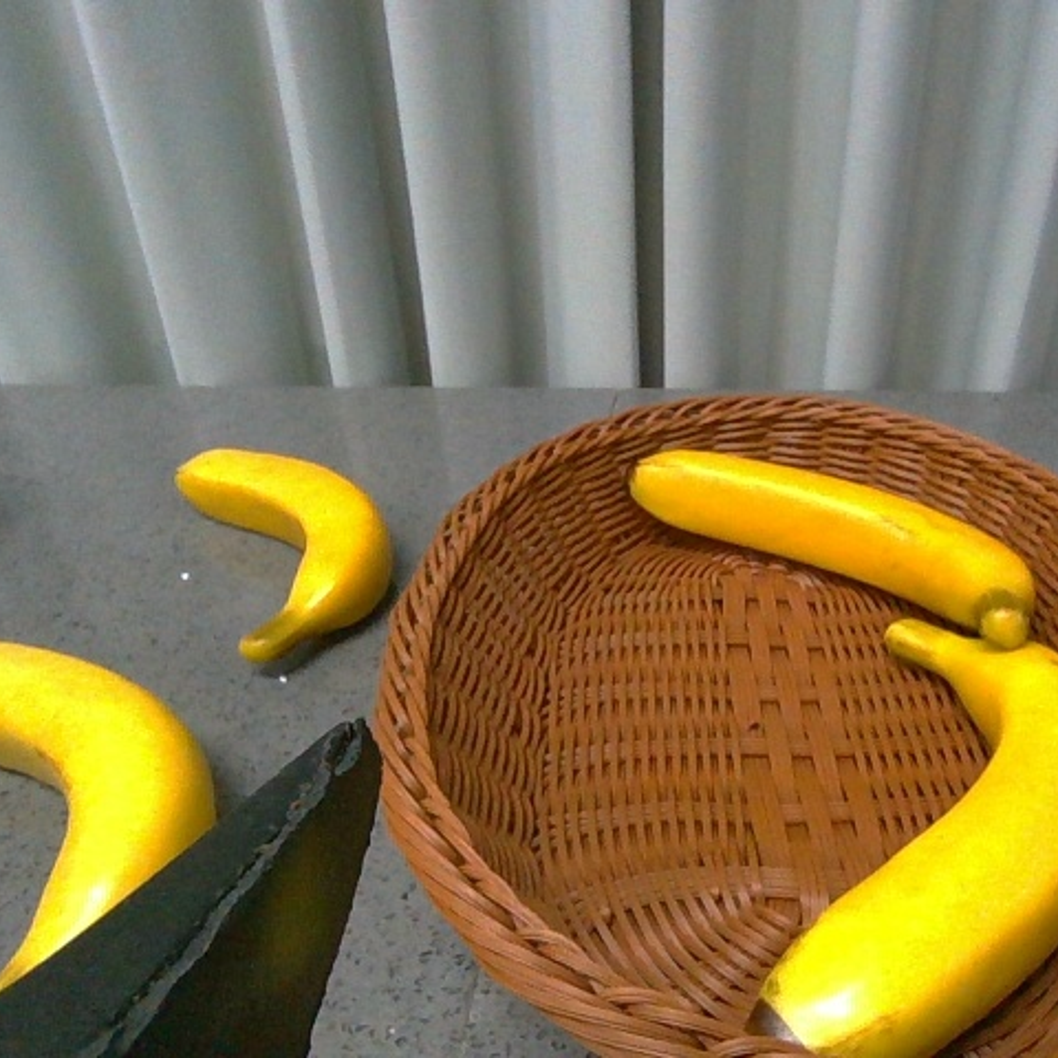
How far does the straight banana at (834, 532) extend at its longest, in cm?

17.5 centimeters

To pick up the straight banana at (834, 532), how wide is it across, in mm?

40 millimeters

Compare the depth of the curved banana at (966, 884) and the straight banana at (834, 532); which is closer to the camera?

The curved banana

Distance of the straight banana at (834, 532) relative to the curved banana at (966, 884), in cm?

18.4 centimeters

